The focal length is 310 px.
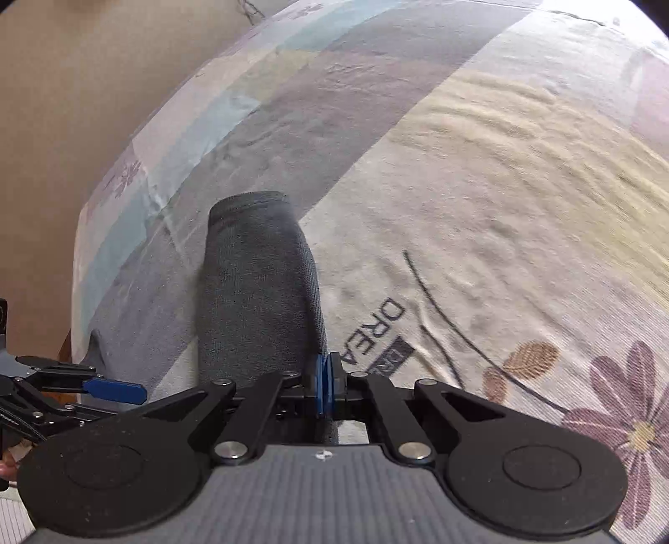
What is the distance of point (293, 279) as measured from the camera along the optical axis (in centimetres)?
20.7

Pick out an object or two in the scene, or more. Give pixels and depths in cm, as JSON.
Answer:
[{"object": "bedsheet", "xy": [480, 234], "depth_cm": 17.0}]

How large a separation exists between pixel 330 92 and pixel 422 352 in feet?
0.969

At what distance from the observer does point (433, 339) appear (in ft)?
0.532

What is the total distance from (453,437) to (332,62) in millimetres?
433

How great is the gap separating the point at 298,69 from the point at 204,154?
0.184m

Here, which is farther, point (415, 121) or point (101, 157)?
point (101, 157)

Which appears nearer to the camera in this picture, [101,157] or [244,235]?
[244,235]

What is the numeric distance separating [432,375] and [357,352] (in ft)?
0.152

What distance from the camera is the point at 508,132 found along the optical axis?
0.597 ft

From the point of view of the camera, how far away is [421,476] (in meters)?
0.050

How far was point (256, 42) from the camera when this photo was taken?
56.4 centimetres

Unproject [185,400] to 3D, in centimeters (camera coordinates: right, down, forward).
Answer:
(-3.9, 3.1, 7.7)

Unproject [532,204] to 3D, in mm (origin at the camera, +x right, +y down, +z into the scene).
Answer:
(130, -52, 159)

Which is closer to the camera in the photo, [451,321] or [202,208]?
[451,321]

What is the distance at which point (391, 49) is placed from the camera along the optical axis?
293 mm

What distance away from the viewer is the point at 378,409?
76 millimetres

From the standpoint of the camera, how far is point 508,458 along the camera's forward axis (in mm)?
49
